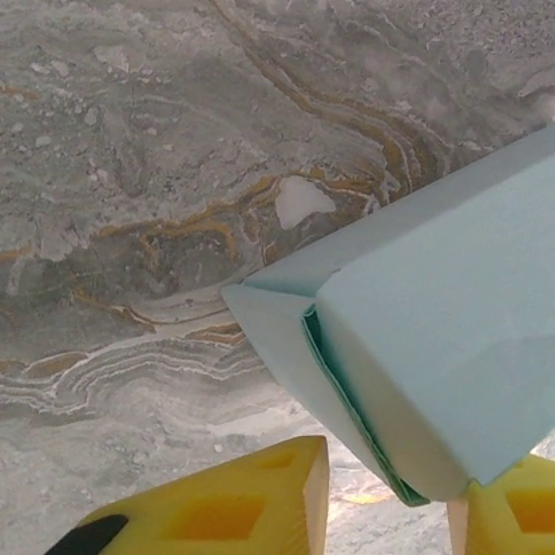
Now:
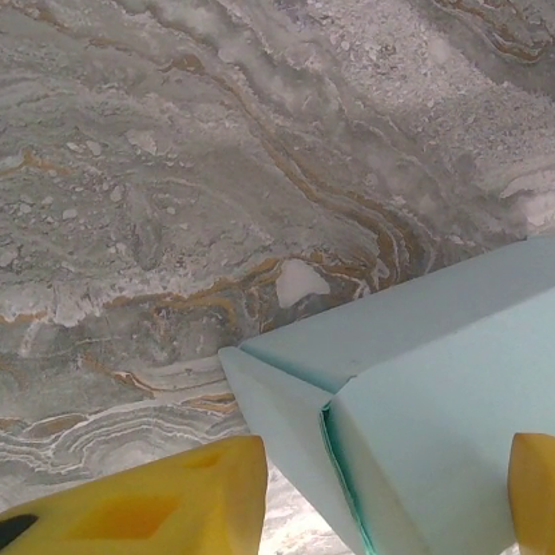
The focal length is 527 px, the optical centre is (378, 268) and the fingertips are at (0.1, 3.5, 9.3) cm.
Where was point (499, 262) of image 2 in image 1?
[508, 152]
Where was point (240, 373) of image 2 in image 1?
[240, 302]
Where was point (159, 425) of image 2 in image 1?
[164, 360]
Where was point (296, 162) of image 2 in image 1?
[284, 70]
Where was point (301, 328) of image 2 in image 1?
[307, 250]
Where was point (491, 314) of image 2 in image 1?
[486, 189]
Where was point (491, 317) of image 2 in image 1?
[487, 191]
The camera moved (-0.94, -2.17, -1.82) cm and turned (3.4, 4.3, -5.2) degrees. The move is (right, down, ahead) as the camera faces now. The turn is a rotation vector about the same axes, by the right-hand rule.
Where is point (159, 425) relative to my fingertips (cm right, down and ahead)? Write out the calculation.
In image 1: (164, 360)
Lens distortion: small
Corrected for the turn = (164, 360) rotated by (-3.4, -4.3, 5.2) degrees = (104, 374)
Disparity in x = 104 - 159 = -55 px
Pixels from centre = 104 - 378 = -274 px
Depth = (focal length × move right - pixels from centre × move ahead) / disparity = (527 × (-0.94) - (-274) × (-1.82)) / (-55) = (-495.38 - 498.68) / (-55) = -994.06 / (-55) = 18.1 cm
Right of the camera = (x - centre x) × depth / focal length = (159 - 378) × 18.1 / 527 = -7.5 cm
Down from the camera = (y - centre y) × depth / focal length = (425 - 268) × 18.1 / 527 = 5.4 cm
From the fingertips = (right, down, depth) - fingertips = (-7.5, 5.4, 18.1) - (0.1, 3.5, 9.3) = (-7.6, 1.9, 8.8) cm
Between the fingers? no
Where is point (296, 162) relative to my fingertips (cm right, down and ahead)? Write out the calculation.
In image 1: (284, 70)
Lens distortion: small
Corrected for the turn = (284, 70) rotated by (-3.4, -4.3, 5.2) degrees = (262, 93)
Disparity in y = 93 - 162 = -69 px
Pixels from centre = 93 - 268 = -175 px
Depth = (focal length × move down - pixels from centre × move ahead) / disparity = (527 × (-2.17) - (-175) × (-1.82)) / (-69) = (-1143.59 - 318.5) / (-69) = -1462.09 / (-69) = 21.2 cm
Right of the camera = (x - centre x) × depth / focal length = (296 - 378) × 21.2 / 527 = -3.3 cm
Down from the camera = (y - centre y) × depth / focal length = (162 - 268) × 21.2 / 527 = -4.3 cm
From the fingertips = (right, down, depth) - fingertips = (-3.3, -4.3, 21.2) - (0.1, 3.5, 9.3) = (-3.4, -7.8, 11.9) cm
Between the fingers? no
